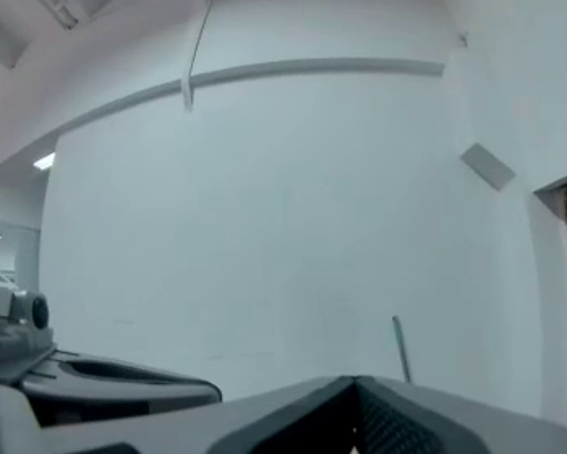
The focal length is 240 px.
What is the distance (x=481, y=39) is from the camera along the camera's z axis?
2.438 ft

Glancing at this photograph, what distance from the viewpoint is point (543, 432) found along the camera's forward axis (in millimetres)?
28

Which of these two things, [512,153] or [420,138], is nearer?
[512,153]

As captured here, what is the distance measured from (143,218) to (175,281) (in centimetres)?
31.6

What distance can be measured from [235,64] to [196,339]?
1163mm

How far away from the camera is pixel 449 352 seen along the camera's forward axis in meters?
0.686

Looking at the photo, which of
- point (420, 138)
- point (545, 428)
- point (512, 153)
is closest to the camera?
point (545, 428)

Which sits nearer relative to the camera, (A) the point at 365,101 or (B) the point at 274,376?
(B) the point at 274,376

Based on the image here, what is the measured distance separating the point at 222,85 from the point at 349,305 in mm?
1116

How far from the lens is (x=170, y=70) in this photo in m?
1.126

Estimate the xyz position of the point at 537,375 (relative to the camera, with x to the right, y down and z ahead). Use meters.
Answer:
(0.877, 0.540, 0.471)

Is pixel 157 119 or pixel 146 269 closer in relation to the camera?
pixel 146 269

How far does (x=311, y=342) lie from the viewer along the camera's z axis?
810 millimetres

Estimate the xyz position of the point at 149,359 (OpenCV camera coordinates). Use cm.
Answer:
(-57.8, 51.6, 92.7)

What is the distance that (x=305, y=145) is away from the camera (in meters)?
0.966

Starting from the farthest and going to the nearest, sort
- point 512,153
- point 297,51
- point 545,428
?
1. point 297,51
2. point 512,153
3. point 545,428

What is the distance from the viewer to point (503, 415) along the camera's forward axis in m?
0.045

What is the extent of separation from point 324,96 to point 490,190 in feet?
2.677

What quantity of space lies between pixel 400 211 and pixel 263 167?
55.8cm

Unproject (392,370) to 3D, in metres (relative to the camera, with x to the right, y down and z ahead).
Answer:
(0.367, 0.518, 0.724)

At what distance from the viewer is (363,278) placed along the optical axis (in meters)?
0.817

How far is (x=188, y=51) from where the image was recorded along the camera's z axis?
1133 millimetres

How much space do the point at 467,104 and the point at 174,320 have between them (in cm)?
142.1
